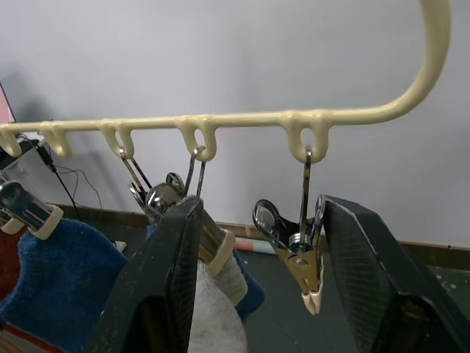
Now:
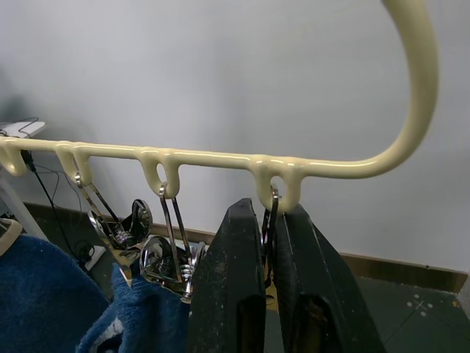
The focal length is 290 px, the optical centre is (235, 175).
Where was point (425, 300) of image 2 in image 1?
[448, 281]
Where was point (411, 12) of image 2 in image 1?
out of view
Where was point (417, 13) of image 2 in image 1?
out of view
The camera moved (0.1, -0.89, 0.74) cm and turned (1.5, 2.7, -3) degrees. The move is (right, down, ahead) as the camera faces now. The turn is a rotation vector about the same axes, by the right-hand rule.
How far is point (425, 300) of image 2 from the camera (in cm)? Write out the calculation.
In image 1: (448, 281)
Lens distortion: small
Corrected for the turn = (448, 281) rotated by (-1.5, -2.7, 3) degrees = (424, 297)
Parallax in y = 297 - 300 = -3 px, too small to triangulate
Depth ≈ 90.8 cm
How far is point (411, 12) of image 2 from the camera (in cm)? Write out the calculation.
In image 1: out of view, so can't triangulate
Depth ≈ 6.4 cm
